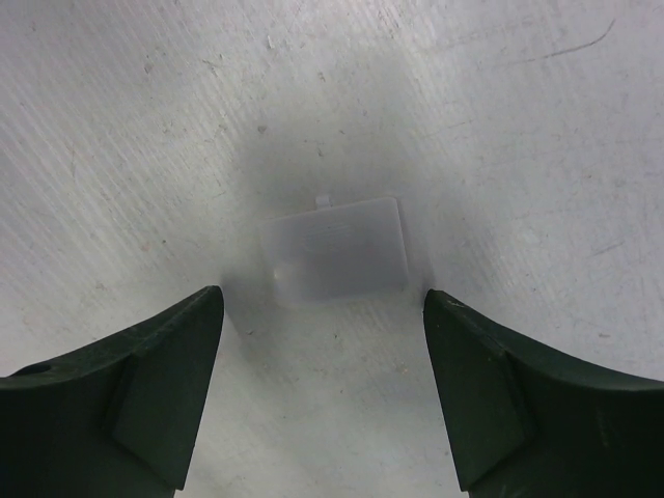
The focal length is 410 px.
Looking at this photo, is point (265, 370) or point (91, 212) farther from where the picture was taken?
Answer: point (265, 370)
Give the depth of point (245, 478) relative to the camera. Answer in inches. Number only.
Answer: 7.6
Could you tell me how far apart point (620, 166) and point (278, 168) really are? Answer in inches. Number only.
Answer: 4.4
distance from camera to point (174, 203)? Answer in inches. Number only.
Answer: 5.6
